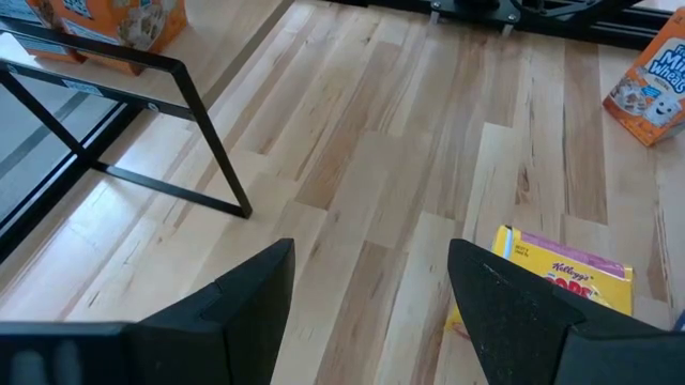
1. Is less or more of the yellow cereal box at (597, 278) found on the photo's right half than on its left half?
More.
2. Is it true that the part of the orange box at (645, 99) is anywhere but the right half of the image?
No.
